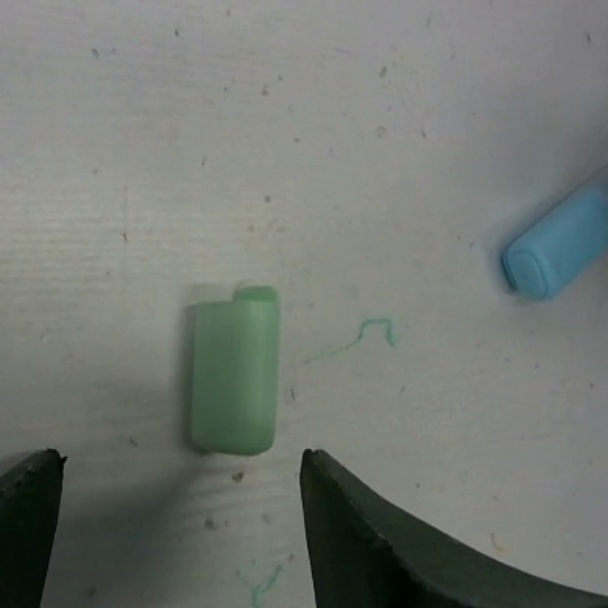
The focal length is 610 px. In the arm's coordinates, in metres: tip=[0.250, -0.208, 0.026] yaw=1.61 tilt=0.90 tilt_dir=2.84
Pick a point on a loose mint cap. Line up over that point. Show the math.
Loose mint cap: pixel (233, 374)
Spot straight below the gripper: (166, 452)
Offset right in the image ≈ 0.013 m
Offset up in the image ≈ 0.021 m
Image right, in the arm's axes = (cos(yaw), sin(yaw)) = (cos(1.61), sin(1.61)) = (-0.039, 0.999)
Image up, in the arm's axes = (-sin(yaw), cos(yaw)) = (-0.999, -0.039)
Move = offset right · image right + offset up · image up = 0.013 · (-0.039, 0.999) + 0.021 · (-0.999, -0.039) = (-0.021, 0.012) m
Goal = tip + move = (0.250, -0.208) + (-0.021, 0.012) = (0.229, -0.196) m
Length of the move = √((-0.021)² + 0.012²) = 0.024 m
Lined up before the move (within 0.02 m)? 0.024 ≥ 0.02, so no
